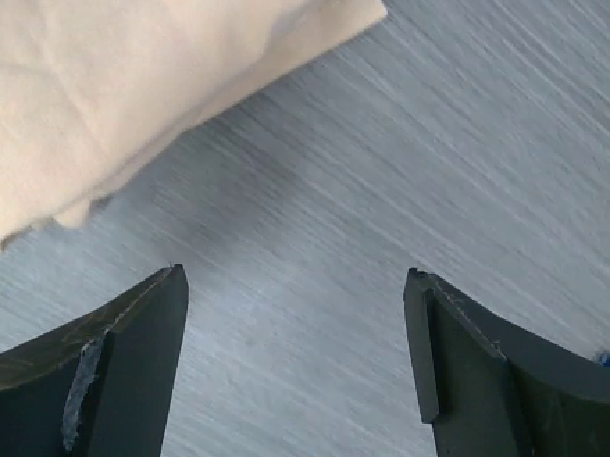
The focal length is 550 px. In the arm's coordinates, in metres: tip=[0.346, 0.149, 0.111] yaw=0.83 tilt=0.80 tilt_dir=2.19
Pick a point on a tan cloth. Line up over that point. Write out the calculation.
Tan cloth: at (50, 34)
Where the gripper would land: (255, 240)
Error right in the picture: about -0.072 m
Error up in the picture: about 0.076 m
Picture right, in the arm's axes = (cos(yaw), sin(yaw)) = (cos(0.83), sin(0.83)) = (0.675, 0.738)
Picture up, in the arm's axes = (-sin(yaw), cos(yaw)) = (-0.738, 0.675)
Move = error right * picture right + error up * picture up = -0.072 * (0.675, 0.738) + 0.076 * (-0.738, 0.675) = (-0.105, -0.002) m
Goal = tip + move = (0.346, 0.149) + (-0.105, -0.002) = (0.241, 0.147) m
Distance to move = sqrt((-0.105)^2 + (-0.002)^2) = 0.105 m
Lined up before moving (within 0.02 m)? 0.105 >= 0.02, so no
